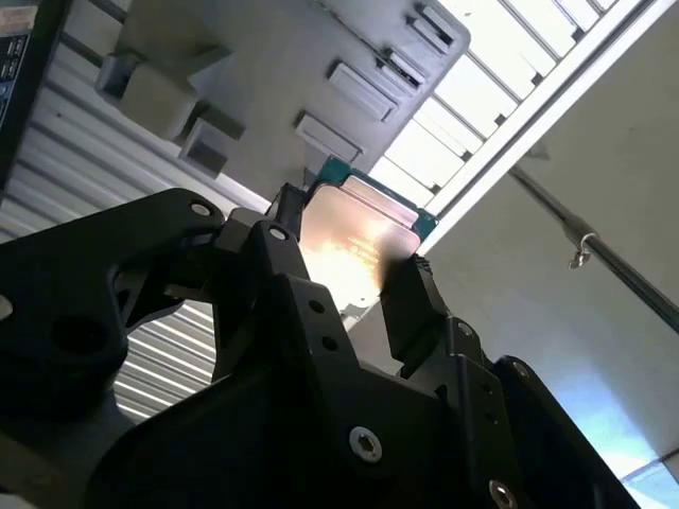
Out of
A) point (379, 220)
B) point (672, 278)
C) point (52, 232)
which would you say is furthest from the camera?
point (672, 278)

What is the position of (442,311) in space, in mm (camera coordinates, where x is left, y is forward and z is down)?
(-32, 127, 17)

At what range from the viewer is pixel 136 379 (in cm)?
51.2

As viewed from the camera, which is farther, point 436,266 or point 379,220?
point 436,266

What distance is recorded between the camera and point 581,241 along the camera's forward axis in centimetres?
51.5

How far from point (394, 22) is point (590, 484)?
1.023 ft

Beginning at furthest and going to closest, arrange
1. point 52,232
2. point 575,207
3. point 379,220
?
point 575,207 → point 379,220 → point 52,232

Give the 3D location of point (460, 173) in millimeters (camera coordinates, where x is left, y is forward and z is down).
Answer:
(-111, 380, -73)

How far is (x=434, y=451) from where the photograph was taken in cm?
7.6

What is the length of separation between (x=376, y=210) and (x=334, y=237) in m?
0.017

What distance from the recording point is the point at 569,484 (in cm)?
8.7

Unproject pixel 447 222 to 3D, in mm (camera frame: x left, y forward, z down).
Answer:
(-104, 404, -31)

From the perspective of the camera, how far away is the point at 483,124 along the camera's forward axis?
0.358 metres

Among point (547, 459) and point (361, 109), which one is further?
point (361, 109)

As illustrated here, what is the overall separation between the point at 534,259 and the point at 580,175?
0.312 m

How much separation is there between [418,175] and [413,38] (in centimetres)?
11.5

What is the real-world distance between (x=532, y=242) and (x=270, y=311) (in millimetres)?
1461

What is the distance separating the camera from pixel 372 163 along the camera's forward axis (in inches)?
14.33

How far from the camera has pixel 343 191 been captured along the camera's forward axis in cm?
13.3

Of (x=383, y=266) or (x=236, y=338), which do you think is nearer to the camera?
(x=236, y=338)

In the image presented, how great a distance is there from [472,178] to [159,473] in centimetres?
37.5

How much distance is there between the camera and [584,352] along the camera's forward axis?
5.540 ft

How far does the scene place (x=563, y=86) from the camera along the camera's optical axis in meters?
0.344
